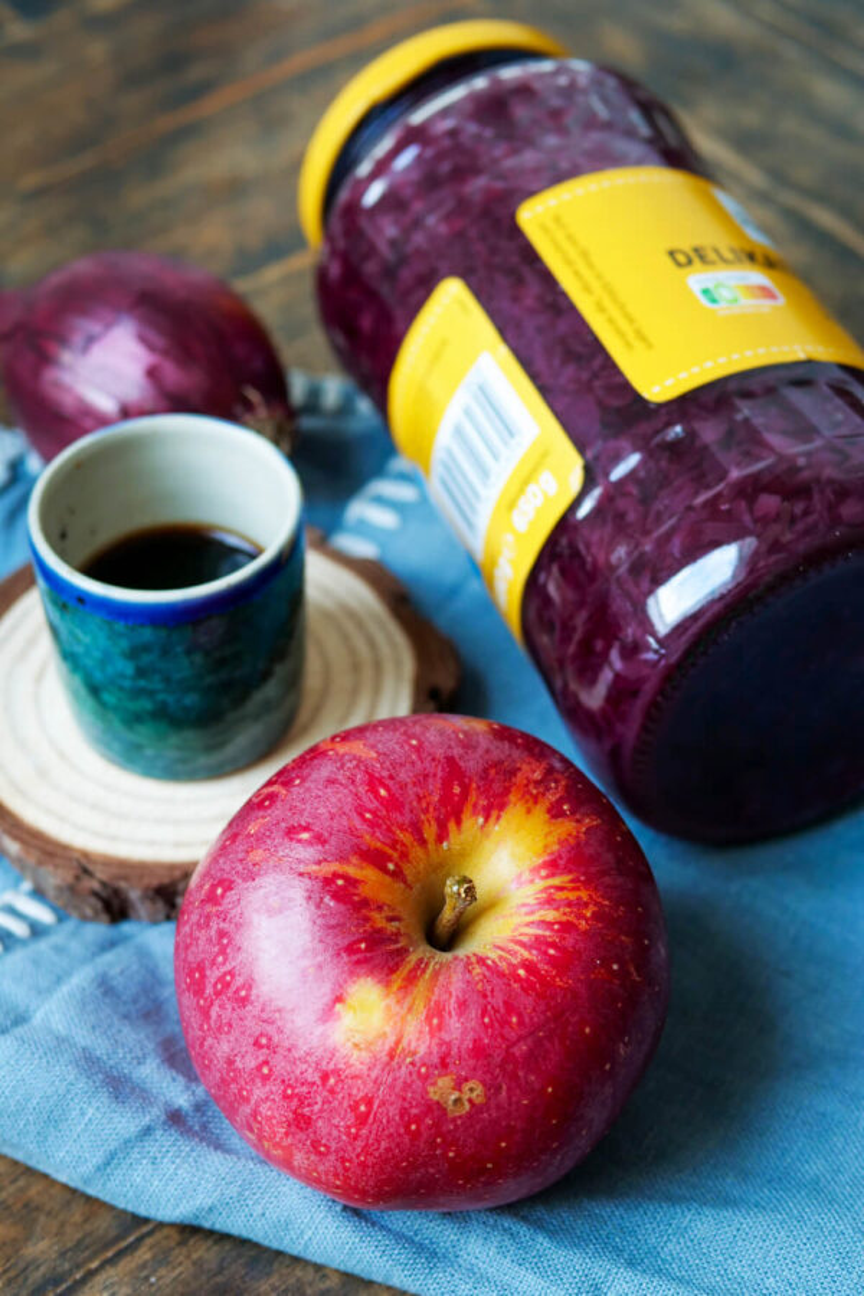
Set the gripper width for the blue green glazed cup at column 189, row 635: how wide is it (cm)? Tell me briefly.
Somewhere near 5.5 cm.
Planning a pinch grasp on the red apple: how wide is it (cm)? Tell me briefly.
Just about 8.8 cm.
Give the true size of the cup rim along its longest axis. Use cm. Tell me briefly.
About 5.6 cm, I think.
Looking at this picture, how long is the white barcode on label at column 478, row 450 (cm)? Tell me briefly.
4.0 cm end to end.
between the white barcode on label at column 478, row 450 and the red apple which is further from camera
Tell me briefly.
Looks like the white barcode on label.
